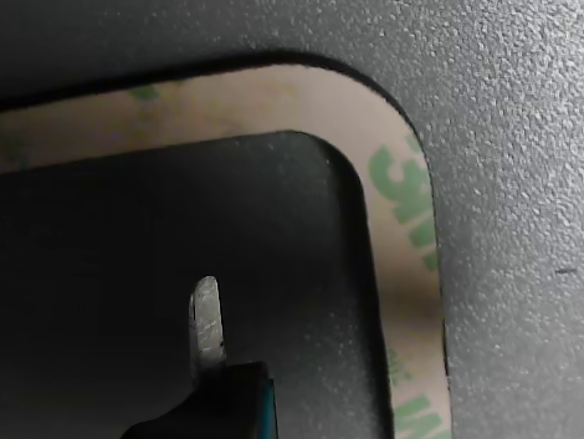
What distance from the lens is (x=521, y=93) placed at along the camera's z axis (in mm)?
134

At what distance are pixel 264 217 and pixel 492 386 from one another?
0.181 feet

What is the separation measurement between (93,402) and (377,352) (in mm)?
57

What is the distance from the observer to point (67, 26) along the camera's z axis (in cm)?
13.1

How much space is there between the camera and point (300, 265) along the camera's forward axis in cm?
14.7

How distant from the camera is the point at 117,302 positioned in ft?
0.50

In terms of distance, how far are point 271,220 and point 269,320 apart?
1.9cm

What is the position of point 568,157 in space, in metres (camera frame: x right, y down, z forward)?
(0.046, -0.011, 0.138)

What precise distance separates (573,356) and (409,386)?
3.3 centimetres

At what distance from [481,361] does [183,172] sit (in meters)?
0.07

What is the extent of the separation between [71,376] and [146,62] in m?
0.06

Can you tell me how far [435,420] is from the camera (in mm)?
154

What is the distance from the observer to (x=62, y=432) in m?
0.17

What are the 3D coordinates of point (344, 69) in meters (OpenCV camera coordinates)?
(0.008, -0.024, 0.134)

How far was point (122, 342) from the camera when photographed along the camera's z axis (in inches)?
6.10

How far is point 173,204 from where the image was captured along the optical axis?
14.3 centimetres

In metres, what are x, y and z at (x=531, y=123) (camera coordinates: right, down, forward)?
(0.039, -0.016, 0.136)

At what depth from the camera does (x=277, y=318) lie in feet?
0.50
